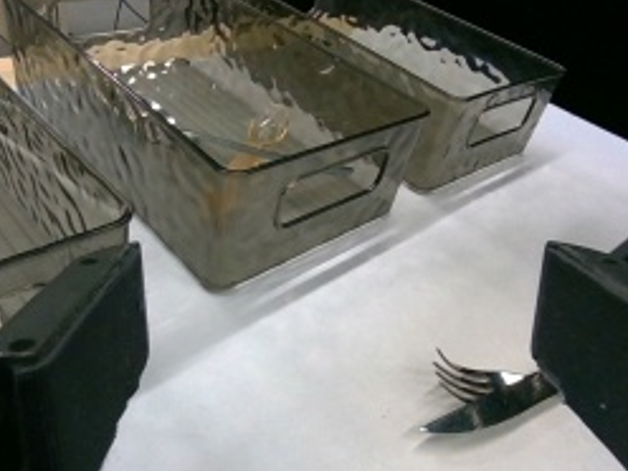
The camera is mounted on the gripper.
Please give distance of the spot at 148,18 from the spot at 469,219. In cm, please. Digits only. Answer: 30.4
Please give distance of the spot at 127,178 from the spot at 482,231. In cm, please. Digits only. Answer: 23.3
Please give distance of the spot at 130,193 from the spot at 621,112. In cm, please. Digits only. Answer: 80.7
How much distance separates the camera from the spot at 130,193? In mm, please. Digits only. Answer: 312
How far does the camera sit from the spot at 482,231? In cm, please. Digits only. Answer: 37.9
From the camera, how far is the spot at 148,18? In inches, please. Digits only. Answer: 17.7
